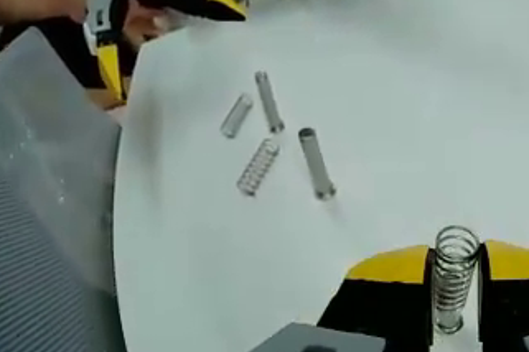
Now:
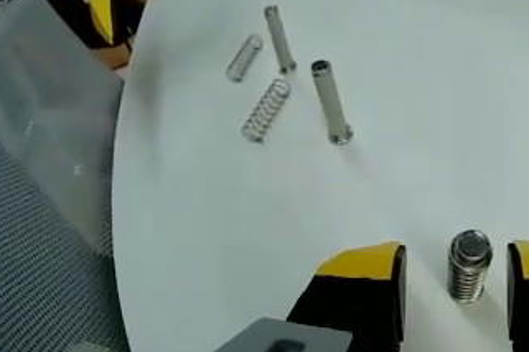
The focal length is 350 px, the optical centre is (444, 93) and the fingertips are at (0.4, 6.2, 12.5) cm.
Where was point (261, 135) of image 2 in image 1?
[253, 189]
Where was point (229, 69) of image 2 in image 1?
[223, 126]
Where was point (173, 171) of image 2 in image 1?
[173, 217]
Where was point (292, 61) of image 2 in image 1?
[280, 121]
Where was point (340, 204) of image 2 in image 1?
[324, 252]
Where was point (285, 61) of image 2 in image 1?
[274, 121]
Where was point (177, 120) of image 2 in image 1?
[175, 170]
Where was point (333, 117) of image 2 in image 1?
[318, 176]
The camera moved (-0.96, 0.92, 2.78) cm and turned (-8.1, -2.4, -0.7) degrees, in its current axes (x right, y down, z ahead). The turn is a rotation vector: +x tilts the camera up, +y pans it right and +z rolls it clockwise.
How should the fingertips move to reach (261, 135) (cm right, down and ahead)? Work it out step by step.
Same point in image 1: (253, 189)
Lens distortion: too large to triangulate
Depth ≈ 22.0 cm
Right of the camera ≈ -12.8 cm
Down from the camera ≈ 3.0 cm
From the fingertips = (right, down, depth) − fingertips = (-12.8, 3.0, 22.0) − (0.4, 6.2, 12.5) = (-13.2, -3.2, 9.5) cm
Between the fingers? no
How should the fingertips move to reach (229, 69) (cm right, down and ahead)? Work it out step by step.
Same point in image 1: (223, 126)
Lens distortion: too large to triangulate
Depth ≈ 26.4 cm
Right of the camera ≈ -18.7 cm
Down from the camera ≈ -2.0 cm
From the fingertips = (right, down, depth) − fingertips = (-18.7, -2.0, 26.4) − (0.4, 6.2, 12.5) = (-19.1, -8.2, 13.9) cm
Between the fingers? no
